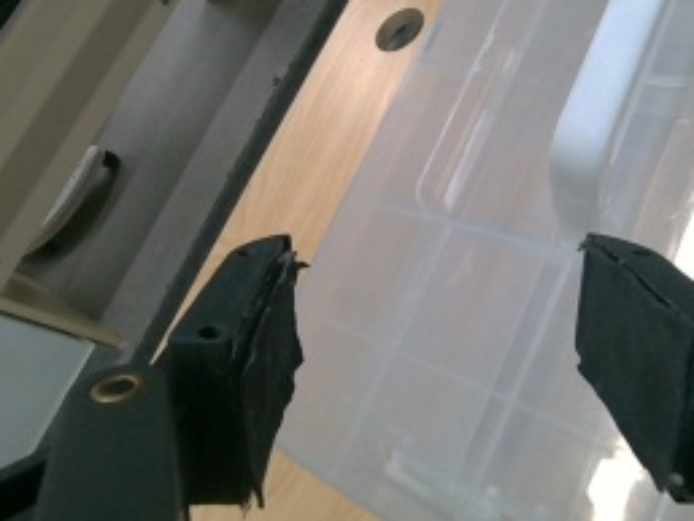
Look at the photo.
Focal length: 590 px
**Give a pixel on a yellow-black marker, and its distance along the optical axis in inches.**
I can't find the yellow-black marker in this picture.

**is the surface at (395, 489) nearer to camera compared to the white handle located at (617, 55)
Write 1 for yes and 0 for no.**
0

